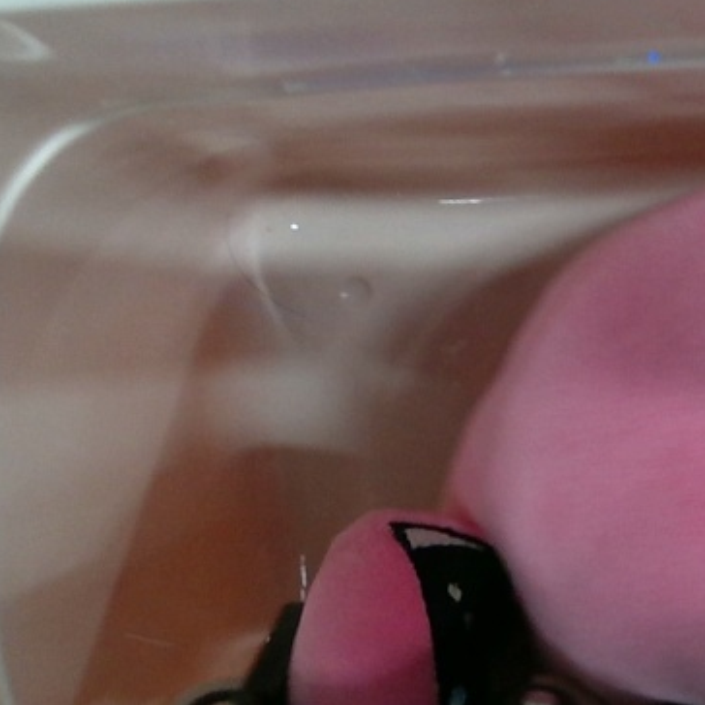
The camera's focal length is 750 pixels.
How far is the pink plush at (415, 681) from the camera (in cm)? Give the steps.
Physical size ~ 3.1 cm
Edge pixels: (293, 658), (483, 695)
Size in pixels = sqrt((483 - 293)**2 + (695 - 658)**2) = 194 px
Depth = focal length * physical size / size in pixels = 750 * 3.1 / 194 = 12.0 cm
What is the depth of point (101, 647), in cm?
18.9
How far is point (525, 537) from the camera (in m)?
0.136
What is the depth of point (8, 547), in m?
0.159
